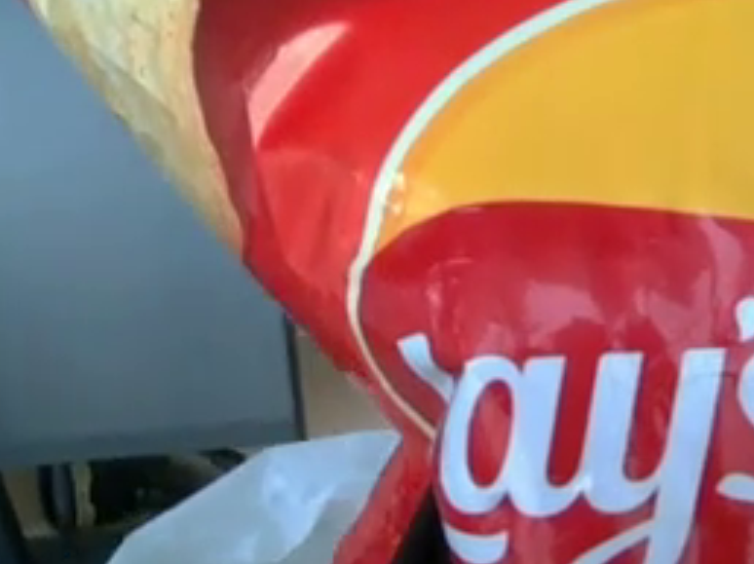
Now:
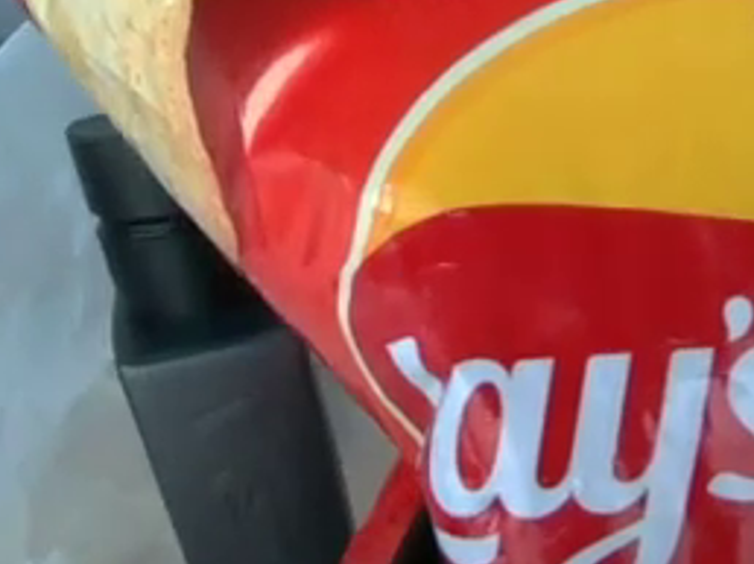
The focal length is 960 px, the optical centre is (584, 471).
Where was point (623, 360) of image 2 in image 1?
moved
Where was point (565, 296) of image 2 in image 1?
moved
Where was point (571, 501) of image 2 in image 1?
moved
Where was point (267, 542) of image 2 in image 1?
out of view
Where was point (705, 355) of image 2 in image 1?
moved
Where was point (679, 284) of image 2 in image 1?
moved
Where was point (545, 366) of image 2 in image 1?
moved
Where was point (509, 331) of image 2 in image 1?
moved
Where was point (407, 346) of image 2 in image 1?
on the gripper
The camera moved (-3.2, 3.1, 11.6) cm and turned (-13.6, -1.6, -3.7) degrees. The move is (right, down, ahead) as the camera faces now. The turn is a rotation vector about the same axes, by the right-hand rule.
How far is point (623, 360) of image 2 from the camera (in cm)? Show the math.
In image 1: it moved, so can't triangulate
Depth by eye ~ 6.5 cm
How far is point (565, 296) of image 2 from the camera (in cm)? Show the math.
In image 1: it moved, so can't triangulate
Depth by eye ~ 6.5 cm
